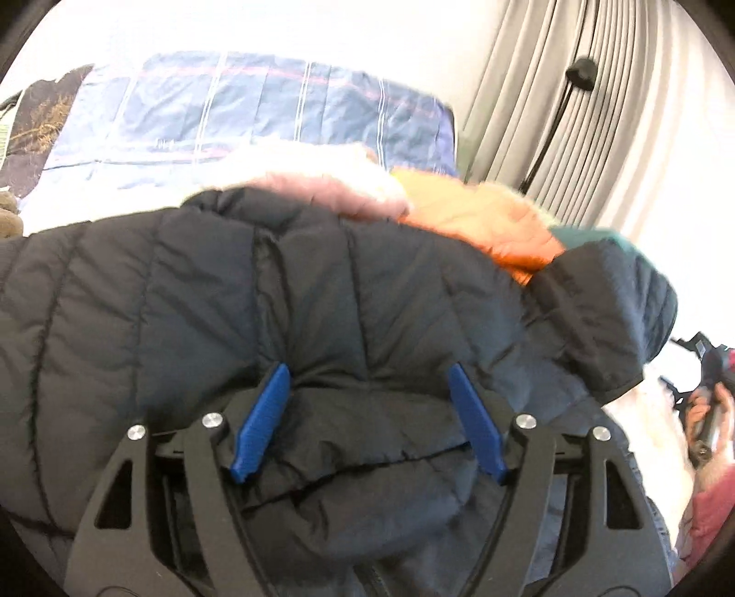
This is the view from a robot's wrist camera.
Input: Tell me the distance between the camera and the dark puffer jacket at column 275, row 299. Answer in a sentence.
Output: From the look of it, the dark puffer jacket at column 275, row 299 is 143 mm from the camera.
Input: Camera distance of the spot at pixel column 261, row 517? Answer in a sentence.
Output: In camera coordinates, the spot at pixel column 261, row 517 has a depth of 77 mm.
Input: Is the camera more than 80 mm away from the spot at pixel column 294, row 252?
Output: Yep.
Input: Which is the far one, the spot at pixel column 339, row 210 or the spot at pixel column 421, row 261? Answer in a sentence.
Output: In this photo, of the spot at pixel column 339, row 210 and the spot at pixel column 421, row 261, the more distant one is the spot at pixel column 339, row 210.
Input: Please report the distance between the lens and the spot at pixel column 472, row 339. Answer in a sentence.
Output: The distance between the lens and the spot at pixel column 472, row 339 is 159 mm.
